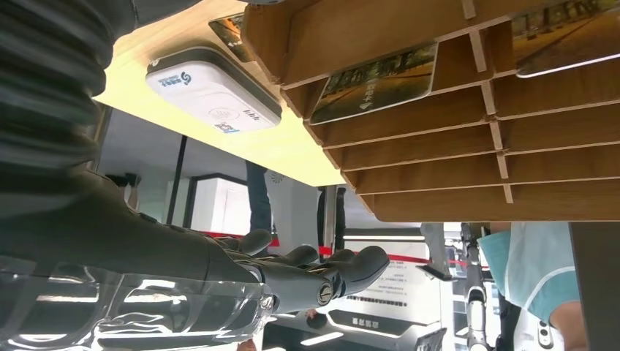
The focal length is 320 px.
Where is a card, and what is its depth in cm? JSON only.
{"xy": [390, 82], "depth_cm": 13.3}
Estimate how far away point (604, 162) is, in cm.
17.0
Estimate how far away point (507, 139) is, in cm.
17.2
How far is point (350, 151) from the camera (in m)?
0.225
